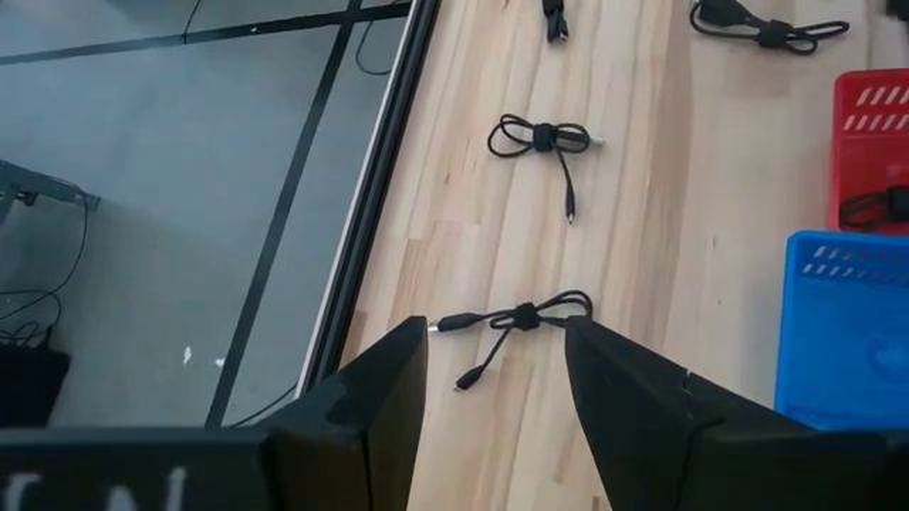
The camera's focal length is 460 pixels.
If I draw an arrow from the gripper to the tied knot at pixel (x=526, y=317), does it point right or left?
right
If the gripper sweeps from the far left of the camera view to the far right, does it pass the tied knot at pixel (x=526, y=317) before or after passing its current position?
after
